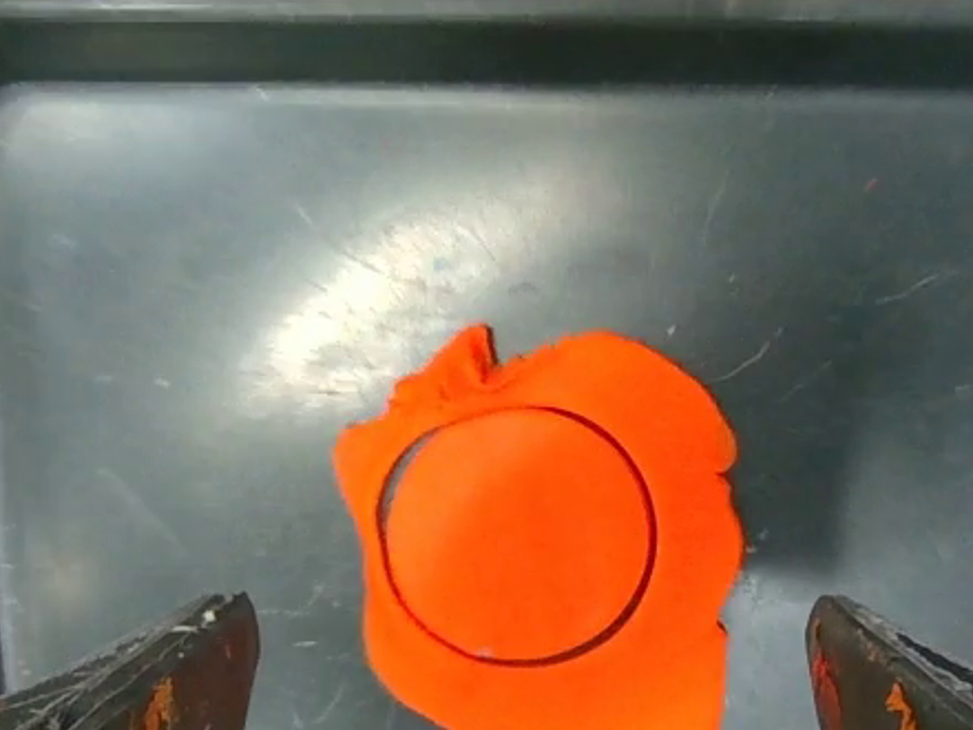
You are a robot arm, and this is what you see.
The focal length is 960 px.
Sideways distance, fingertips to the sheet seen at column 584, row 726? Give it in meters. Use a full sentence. In the left-right direction, the sheet seen at column 584, row 726 is displaced from the claw by 0.013 m right.
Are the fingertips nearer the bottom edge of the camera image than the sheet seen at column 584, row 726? No.
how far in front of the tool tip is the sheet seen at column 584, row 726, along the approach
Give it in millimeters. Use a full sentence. Only counting the approach direction, the sheet seen at column 584, row 726 is forward of the fingertip plane by 29 mm.
